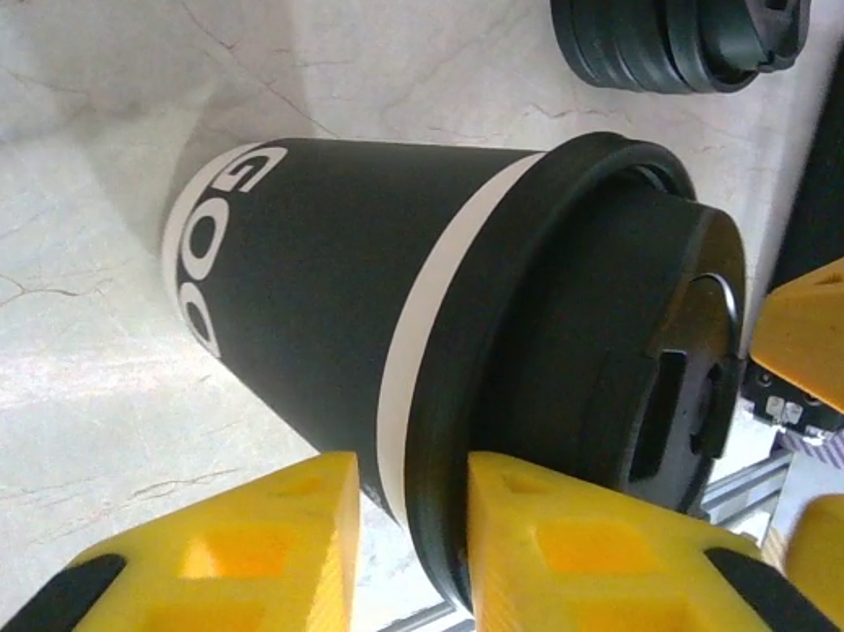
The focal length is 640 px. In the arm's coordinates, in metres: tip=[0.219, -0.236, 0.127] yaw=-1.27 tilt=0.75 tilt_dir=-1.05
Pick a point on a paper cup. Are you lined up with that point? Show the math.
Paper cup: pixel (334, 275)
Going straight down, the gripper lands at: (410, 485)
Gap right in the picture ≈ 0.008 m, ignoring height (the point only appears left of the landing spot because of the viewpoint)
Gap up in the picture ≈ 0.023 m
Picture right, in the arm's axes = (cos(yaw), sin(yaw)) = (cos(-1.27), sin(-1.27)) = (0.296, -0.955)
Picture up, in the arm's axes = (-sin(yaw), cos(yaw)) = (0.955, 0.296)
Move = gap right × picture right + gap up × picture up = 0.008 × (0.296, -0.955) + 0.023 × (0.955, 0.296) = (0.024, -0.001) m
New position = tip + move = (0.219, -0.236) + (0.024, -0.001) = (0.243, -0.237) m
Distance to move = √(0.024² + (-0.001)²) = 0.024 m
Lined up (within 0.02 m)? 0.024 ≥ 0.02, so no
